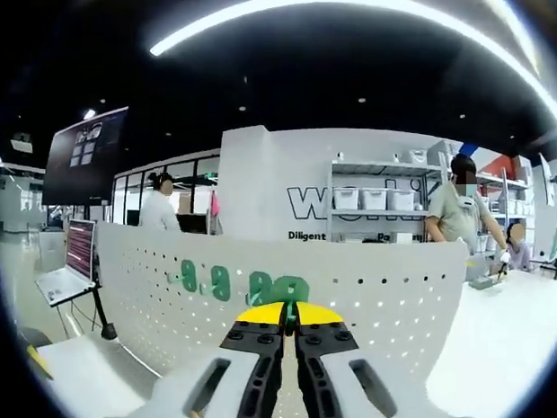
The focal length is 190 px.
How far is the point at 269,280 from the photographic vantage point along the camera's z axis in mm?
190

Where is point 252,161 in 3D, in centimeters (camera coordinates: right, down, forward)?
(-37.9, -70.1, 272.8)

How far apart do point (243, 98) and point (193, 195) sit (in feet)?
7.737

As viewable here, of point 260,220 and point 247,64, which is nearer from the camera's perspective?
point 247,64

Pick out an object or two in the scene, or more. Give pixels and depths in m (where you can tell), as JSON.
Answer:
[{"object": "dark screen", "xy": [83, 155]}, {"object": "green hook assembly", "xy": [290, 290], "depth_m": 0.118}, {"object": "person", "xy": [460, 217]}]

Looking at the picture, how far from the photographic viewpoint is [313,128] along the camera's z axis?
9.250 feet

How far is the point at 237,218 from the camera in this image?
2686 millimetres

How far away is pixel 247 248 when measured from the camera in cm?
19.8

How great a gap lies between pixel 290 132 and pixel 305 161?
54.9cm

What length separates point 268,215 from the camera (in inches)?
107.79

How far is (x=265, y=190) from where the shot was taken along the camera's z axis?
107.01 inches

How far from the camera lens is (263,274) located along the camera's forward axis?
19.1cm

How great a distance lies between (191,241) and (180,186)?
14.318 feet

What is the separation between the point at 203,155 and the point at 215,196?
1.674 meters

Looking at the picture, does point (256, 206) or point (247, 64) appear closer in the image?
point (247, 64)

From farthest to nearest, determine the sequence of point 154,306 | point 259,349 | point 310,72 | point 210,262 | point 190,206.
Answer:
point 190,206, point 310,72, point 154,306, point 210,262, point 259,349

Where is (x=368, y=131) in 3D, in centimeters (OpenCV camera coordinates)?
(137.8, -120.7, 253.2)

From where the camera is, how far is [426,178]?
2.229 metres
